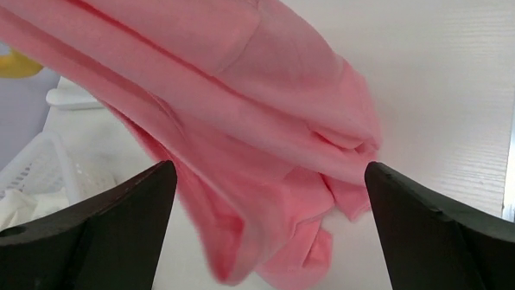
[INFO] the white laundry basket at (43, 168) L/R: Left
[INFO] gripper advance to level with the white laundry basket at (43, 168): 15.9 centimeters
